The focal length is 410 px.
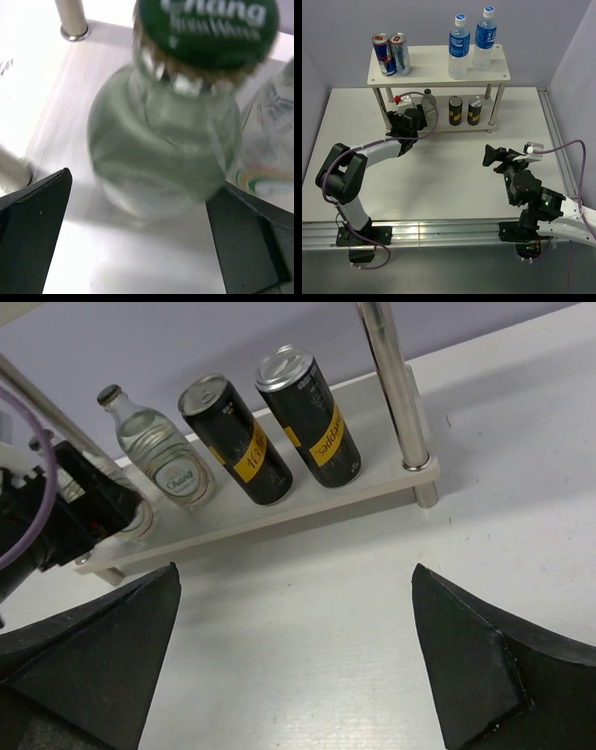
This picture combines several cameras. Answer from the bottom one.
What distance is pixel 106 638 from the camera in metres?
0.10

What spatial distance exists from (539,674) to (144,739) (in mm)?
464

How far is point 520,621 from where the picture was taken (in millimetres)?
93

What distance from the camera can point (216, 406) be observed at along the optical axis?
363 mm

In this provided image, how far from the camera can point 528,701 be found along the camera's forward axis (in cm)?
6.8

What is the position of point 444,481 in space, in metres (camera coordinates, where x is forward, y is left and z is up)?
(0.465, -0.170, 0.051)

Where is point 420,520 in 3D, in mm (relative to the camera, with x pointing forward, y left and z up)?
(448, -135, 6)

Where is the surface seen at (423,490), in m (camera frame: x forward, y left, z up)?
(0.434, -0.134, 0.038)

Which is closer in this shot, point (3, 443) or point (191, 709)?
point (3, 443)

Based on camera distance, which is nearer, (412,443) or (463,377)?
(412,443)

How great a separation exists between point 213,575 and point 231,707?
0.17 m

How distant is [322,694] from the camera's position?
38.0 centimetres

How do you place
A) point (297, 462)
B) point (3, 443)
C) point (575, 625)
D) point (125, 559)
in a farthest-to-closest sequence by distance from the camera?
1. point (125, 559)
2. point (297, 462)
3. point (3, 443)
4. point (575, 625)

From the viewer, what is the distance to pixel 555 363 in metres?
0.50

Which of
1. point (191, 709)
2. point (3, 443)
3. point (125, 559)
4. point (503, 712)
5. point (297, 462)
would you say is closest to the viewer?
point (503, 712)

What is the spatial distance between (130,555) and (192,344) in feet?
1.15

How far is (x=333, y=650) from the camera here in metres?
0.40

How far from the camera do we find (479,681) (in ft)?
0.29

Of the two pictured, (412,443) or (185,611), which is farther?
(185,611)

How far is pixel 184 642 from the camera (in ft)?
1.59

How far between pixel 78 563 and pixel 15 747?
54.5 centimetres

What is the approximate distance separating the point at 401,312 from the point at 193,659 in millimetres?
551

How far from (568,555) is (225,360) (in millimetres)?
560
